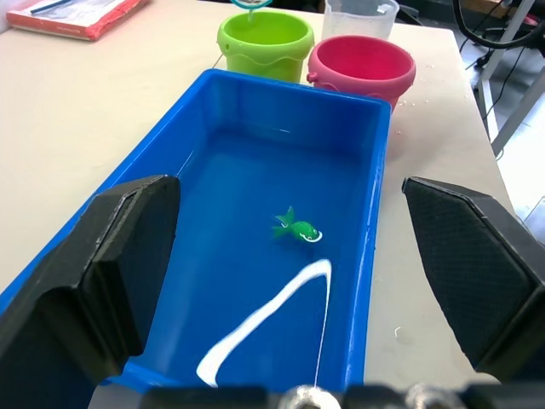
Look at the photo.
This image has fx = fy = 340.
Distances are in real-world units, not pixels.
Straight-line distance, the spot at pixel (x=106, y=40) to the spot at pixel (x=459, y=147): 24.1 inches.
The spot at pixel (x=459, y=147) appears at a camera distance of 16.1 inches.
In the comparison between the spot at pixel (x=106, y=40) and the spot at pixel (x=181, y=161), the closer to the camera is the spot at pixel (x=181, y=161).
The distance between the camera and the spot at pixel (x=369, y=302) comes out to 7.3 inches.
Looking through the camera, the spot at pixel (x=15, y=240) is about 11.4 inches away.
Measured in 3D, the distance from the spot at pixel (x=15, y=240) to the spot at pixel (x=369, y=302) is 11.7 inches.
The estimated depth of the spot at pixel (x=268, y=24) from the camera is 17.0 inches.
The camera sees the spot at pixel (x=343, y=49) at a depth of 15.8 inches.
